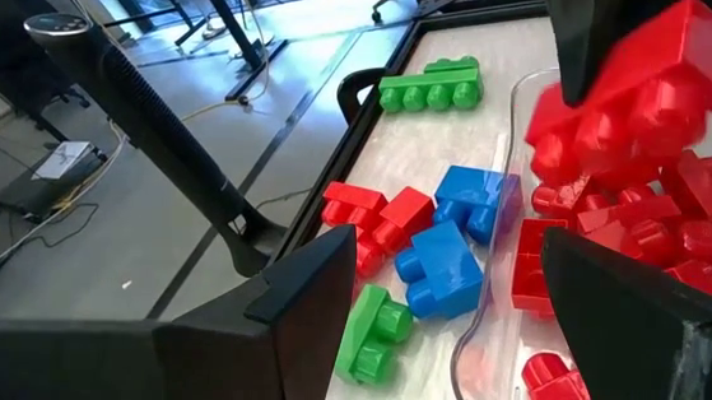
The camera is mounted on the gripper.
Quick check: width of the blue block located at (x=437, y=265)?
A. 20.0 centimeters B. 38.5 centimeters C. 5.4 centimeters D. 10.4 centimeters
C
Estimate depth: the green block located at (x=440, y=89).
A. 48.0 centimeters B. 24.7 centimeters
A
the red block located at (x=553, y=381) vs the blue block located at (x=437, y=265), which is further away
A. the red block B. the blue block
B
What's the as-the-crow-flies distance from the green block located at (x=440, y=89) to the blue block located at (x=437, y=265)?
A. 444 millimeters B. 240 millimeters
B
